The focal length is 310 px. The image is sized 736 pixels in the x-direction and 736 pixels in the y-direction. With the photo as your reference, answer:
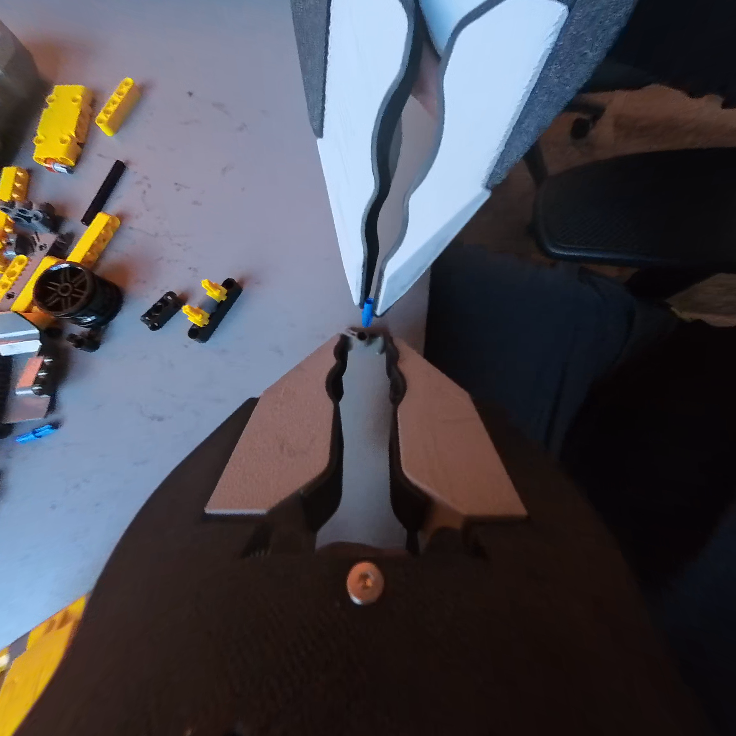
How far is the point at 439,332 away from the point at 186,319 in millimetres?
186

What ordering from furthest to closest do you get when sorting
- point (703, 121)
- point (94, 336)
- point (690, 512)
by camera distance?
point (703, 121)
point (94, 336)
point (690, 512)

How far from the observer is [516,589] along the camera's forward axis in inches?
1.93

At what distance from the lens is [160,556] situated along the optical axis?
5.7cm

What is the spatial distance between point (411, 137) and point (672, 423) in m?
0.236

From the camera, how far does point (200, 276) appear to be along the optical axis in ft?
0.593

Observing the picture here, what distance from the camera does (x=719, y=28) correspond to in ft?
0.531

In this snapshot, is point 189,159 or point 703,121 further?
point 703,121

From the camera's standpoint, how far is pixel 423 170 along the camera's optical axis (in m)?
0.104

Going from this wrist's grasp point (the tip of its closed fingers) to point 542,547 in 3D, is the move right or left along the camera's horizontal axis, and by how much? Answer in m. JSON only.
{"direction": "right", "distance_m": 0.033}

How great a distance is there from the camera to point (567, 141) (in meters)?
0.977

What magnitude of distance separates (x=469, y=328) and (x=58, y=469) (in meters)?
0.280

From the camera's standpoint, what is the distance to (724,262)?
0.697ft

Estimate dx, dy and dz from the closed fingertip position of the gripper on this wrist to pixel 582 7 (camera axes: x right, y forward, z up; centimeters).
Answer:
(5.3, -7.7, 7.3)

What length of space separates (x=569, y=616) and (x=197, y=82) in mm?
320

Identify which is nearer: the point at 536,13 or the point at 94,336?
the point at 536,13

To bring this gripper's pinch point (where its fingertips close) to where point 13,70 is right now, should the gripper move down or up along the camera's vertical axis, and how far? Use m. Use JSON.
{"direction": "up", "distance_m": 0.170}

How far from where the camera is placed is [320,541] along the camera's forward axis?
0.491ft

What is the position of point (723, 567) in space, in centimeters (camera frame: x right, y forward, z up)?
(15.4, 13.4, -8.7)

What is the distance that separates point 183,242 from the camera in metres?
0.185

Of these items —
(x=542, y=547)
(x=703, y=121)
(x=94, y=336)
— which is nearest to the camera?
(x=542, y=547)

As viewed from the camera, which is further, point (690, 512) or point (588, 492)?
point (588, 492)

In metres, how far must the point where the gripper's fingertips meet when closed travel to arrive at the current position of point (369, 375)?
0.023

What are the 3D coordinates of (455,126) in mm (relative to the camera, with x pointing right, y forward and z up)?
(27, 94, 74)

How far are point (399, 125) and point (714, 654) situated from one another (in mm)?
264

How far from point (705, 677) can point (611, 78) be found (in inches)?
31.28

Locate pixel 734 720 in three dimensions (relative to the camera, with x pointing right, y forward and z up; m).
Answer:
(0.147, 0.124, -0.142)
